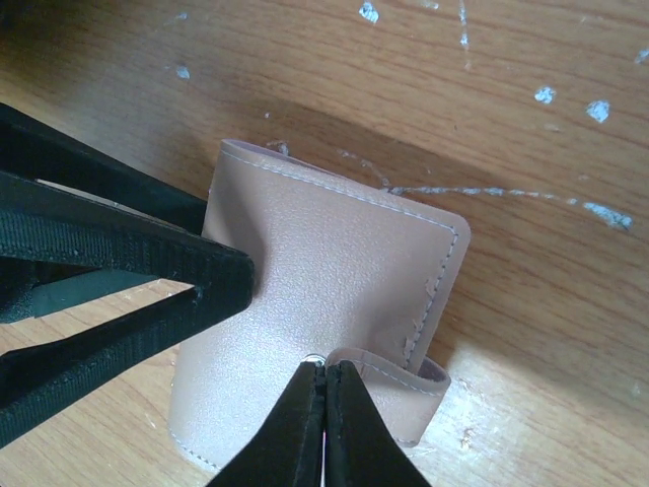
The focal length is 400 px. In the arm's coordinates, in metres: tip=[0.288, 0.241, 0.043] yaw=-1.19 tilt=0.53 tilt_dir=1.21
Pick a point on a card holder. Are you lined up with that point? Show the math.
Card holder: pixel (357, 261)
Where the gripper would land: (346, 359)
Offset right in the image ≈ 0.003 m
Offset up in the image ≈ 0.027 m
Image right, in the arm's axes = (cos(yaw), sin(yaw)) = (cos(-1.19), sin(-1.19)) = (0.372, -0.928)
Image up, in the arm's axes = (-sin(yaw), cos(yaw)) = (0.928, 0.372)
Move = offset right × image right + offset up × image up = 0.003 × (0.372, -0.928) + 0.027 × (0.928, 0.372) = (0.026, 0.007) m
Goal = tip + move = (0.288, 0.241) + (0.026, 0.007) = (0.314, 0.248) m
Length of the move = √(0.026² + 0.007²) = 0.027 m
Lined up (within 0.02 m)? 0.027 ≥ 0.02, so no
